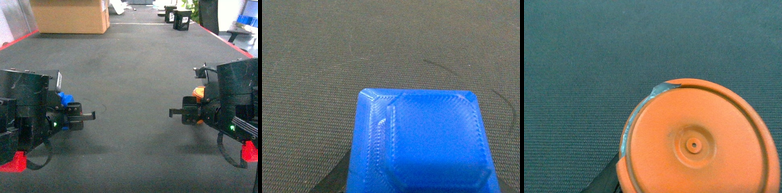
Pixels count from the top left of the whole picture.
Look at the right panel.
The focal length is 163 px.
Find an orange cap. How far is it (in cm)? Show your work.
Position in the image: (698, 141)
Edges: (622, 135), (771, 135)
Apparent size = 771 - 622 = 149 px
Real size: about 5.7 cm
Distance from the camera = focal length * real size / apparent size = 163 * 5.7 / 149 = 6.2 cm
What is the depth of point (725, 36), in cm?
20.0
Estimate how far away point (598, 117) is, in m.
0.146
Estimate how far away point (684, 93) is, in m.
0.067
